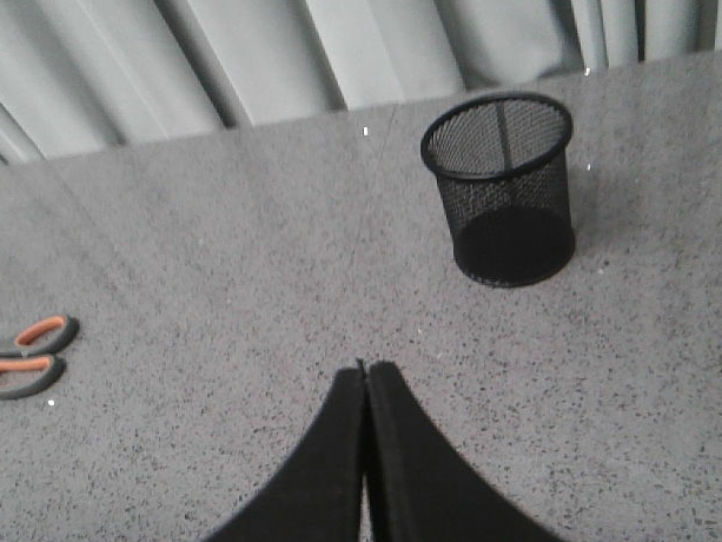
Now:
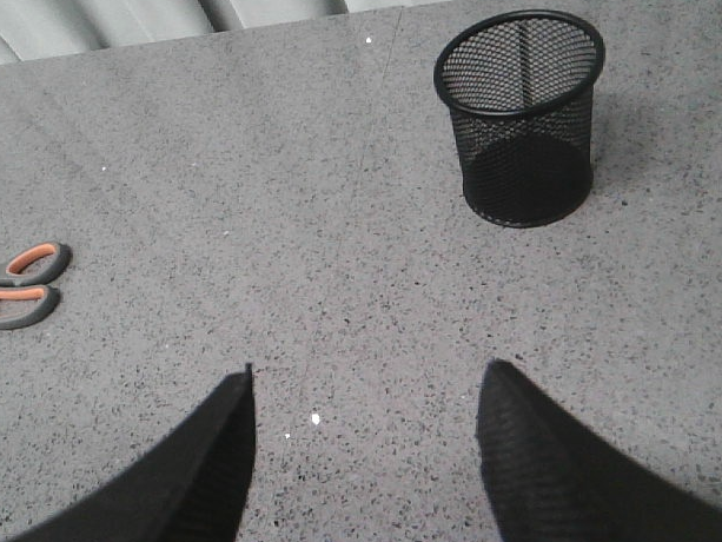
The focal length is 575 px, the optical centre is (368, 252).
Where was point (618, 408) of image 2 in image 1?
[611, 455]
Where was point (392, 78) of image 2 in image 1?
[388, 161]
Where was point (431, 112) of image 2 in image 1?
[423, 190]
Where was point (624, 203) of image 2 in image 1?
[606, 262]
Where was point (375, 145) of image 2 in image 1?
[371, 219]
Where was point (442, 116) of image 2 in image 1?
[433, 192]
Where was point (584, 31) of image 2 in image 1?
[554, 107]
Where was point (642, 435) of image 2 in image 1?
[636, 481]
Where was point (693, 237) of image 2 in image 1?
[673, 291]
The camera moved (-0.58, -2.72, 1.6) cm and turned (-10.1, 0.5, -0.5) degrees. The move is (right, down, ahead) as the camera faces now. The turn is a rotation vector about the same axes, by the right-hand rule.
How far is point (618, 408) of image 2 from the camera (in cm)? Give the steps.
In image 1: (611, 455)
Lens distortion: small
Without the rotation = (611, 455) rotated by (10.1, -0.5, 0.5) degrees = (593, 348)
Shift in y = 348 - 408 = -60 px
Pixels from centre = 348 - 252 = 96 px
Depth = (focal length * move down - pixels from centre * move ahead) / shift = (575 * (-2.72) - 96 * 1.6) / (-60) = (-1564 - 153.6) / (-60) = -1717.6 / (-60) = 28.6 cm
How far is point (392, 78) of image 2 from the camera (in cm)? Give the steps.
In image 1: (388, 161)
Lens distortion: small
Without the rotation = (388, 161) rotated by (10.1, -0.5, 0.5) degrees = (385, 53)
Shift in y = 53 - 78 = -25 px
Pixels from centre = 53 - 252 = -199 px
Depth = (focal length * move down - pixels from centre * move ahead) / shift = (575 * (-2.72) - (-199) * 1.6) / (-25) = (-1564 - (-318.4)) / (-25) = -1245.6 / (-25) = 49.8 cm
